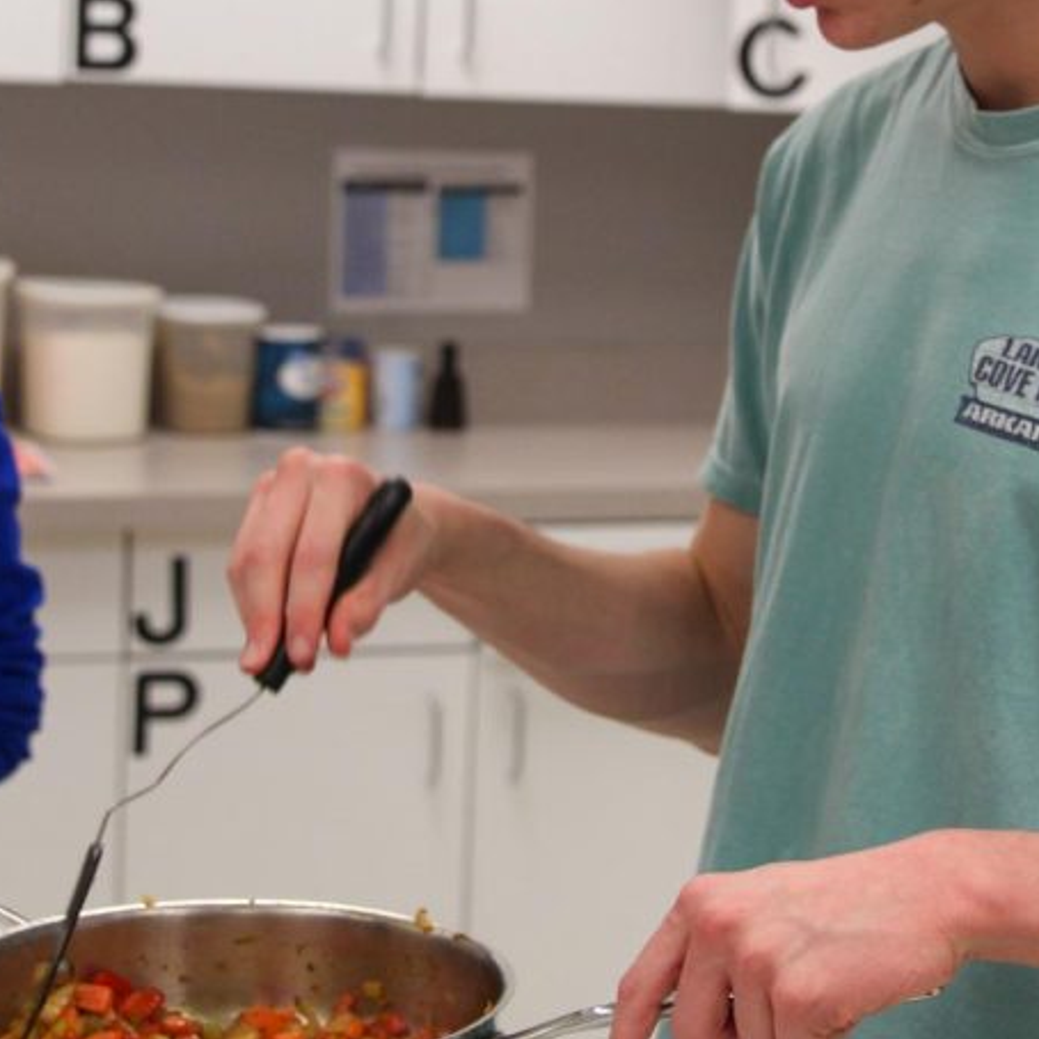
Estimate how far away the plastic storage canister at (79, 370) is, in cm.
354.7
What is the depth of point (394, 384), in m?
3.85
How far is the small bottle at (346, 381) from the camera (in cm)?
381.4
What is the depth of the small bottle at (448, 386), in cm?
386.5
